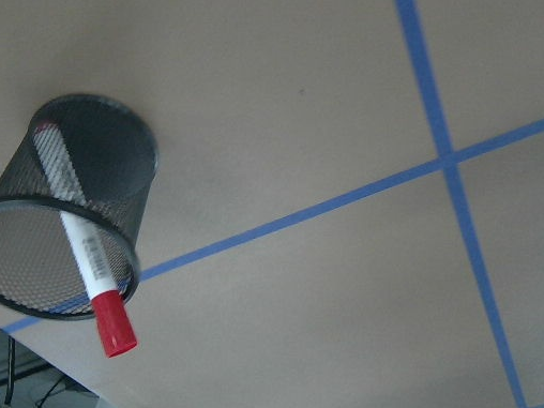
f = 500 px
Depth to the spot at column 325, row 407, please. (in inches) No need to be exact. 23 in.
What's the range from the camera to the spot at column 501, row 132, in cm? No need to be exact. It's roughly 33 cm from the lens.
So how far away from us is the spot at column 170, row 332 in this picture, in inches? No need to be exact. About 19 in from the camera.
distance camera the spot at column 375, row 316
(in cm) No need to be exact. Depth: 46 cm.
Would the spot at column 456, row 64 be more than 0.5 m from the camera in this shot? no
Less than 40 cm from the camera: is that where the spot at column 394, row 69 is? yes
